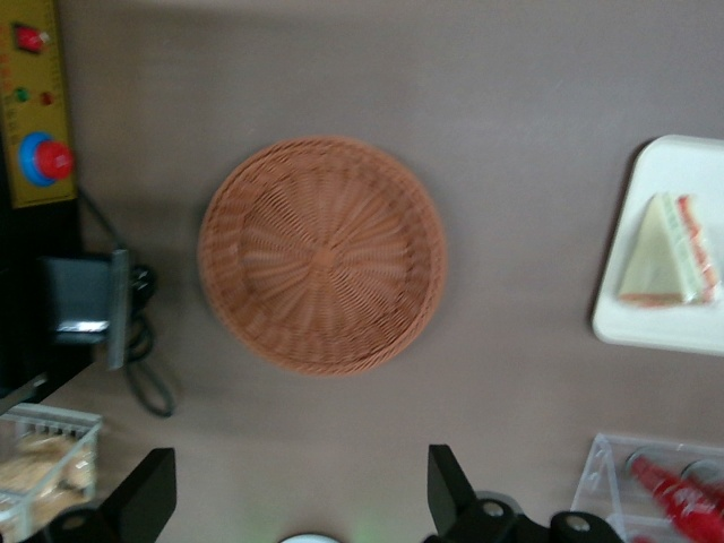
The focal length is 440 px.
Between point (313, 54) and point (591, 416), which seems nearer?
point (313, 54)

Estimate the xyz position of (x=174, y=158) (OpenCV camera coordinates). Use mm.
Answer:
(-238, -148, 547)

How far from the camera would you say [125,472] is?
2.245 ft

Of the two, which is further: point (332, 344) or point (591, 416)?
point (591, 416)

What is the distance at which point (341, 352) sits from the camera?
0.575m

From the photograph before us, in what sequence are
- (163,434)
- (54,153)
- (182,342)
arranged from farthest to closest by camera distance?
1. (163,434)
2. (182,342)
3. (54,153)

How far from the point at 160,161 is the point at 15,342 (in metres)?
0.260

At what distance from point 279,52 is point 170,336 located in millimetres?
402

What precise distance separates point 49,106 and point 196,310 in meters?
0.290

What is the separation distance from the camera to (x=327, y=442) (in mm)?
659

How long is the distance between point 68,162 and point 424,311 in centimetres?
45.3

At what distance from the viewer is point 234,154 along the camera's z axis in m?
0.543

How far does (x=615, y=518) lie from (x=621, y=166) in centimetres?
53.0

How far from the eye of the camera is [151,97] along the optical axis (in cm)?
52.7

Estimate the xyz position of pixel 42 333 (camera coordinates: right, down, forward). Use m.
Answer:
(-0.382, 0.066, 0.515)

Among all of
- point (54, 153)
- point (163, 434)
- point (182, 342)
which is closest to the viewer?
point (54, 153)

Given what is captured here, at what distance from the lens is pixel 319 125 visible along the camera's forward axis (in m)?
0.531

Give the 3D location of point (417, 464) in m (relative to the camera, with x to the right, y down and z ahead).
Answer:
(0.081, 0.285, 0.666)

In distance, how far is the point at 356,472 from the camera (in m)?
0.673

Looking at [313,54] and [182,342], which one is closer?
[313,54]

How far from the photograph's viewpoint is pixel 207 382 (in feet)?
2.085

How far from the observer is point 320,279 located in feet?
1.880

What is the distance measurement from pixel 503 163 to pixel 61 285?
0.555 m
